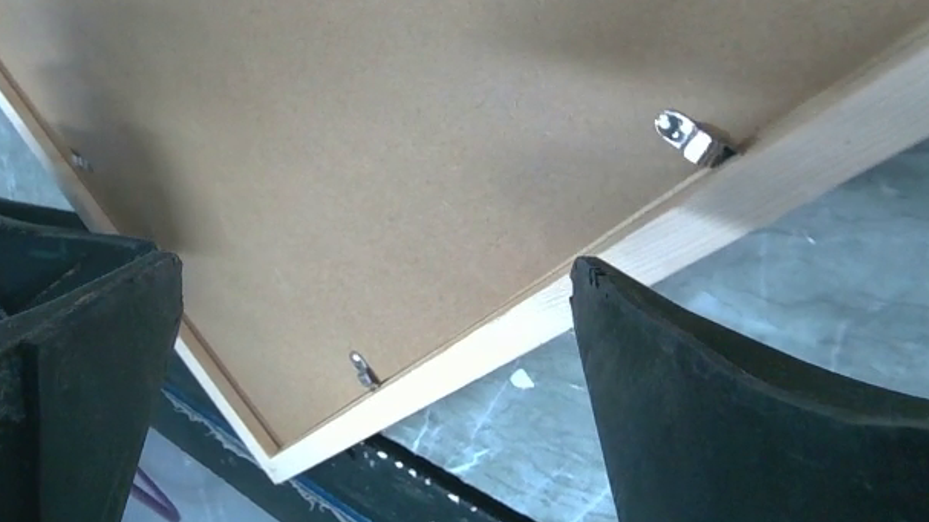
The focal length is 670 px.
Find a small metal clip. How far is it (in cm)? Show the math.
Position in the image: (704, 147)
Edges: (662, 113), (723, 162)
Span in pixels = sqrt((723 - 662)^2 + (162 - 113)^2) = 78 px
Physical span ≈ 2.0 cm
Distance = focal length * physical span / span in pixels = 670 * 2.0 / 78 = 17.2 cm
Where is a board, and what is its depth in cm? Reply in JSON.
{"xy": [335, 37], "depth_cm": 23.9}
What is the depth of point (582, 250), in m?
0.210
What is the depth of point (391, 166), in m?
0.247
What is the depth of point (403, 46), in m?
0.223
